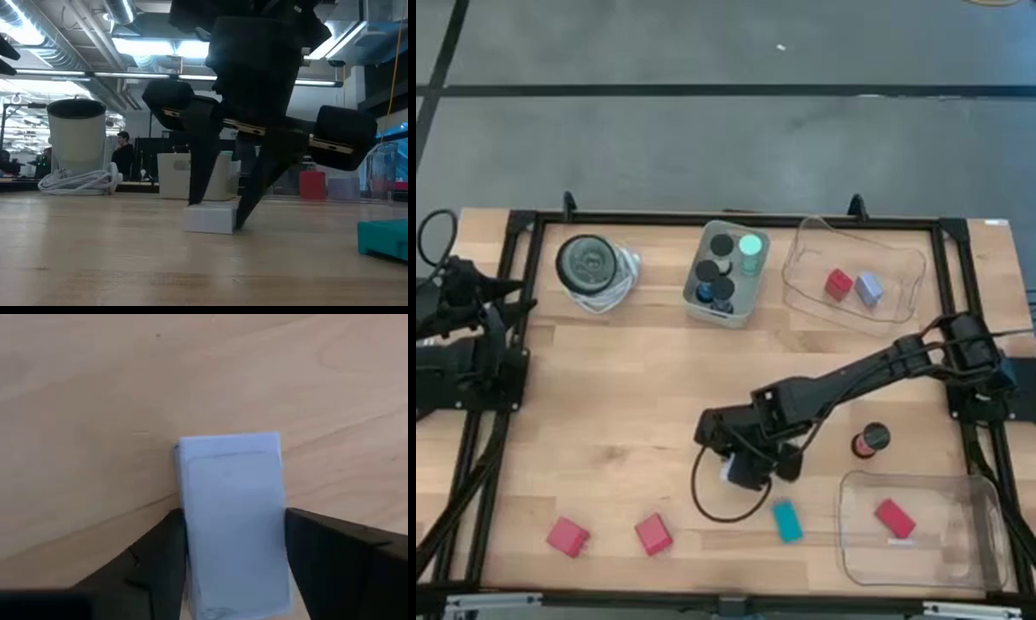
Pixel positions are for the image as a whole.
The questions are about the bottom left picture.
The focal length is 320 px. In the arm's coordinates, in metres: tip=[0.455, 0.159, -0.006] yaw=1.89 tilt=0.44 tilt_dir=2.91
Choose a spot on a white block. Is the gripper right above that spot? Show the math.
White block: at (235, 524)
Going straight down, the gripper lands at: (239, 525)
Offset right in the image ≈ -0.005 m
Offset up in the image ≈ 0.002 m
Image right, in the arm's axes = (cos(yaw), sin(yaw)) = (cos(1.89), sin(1.89)) = (-0.314, 0.949)
Image up, in the arm's axes = (-sin(yaw), cos(yaw)) = (-0.949, -0.314)
Move = offset right × image right + offset up × image up = -0.005 × (-0.314, 0.949) + 0.002 × (-0.949, -0.314) = (0.000, -0.005) m
Goal = tip + move = (0.455, 0.159) + (0.000, -0.005) = (0.455, 0.154) m
Distance to move = √(0.000² + (-0.005)²) = 0.005 m
Lined up (within 0.02 m)? 0.005 < 0.02, so yes
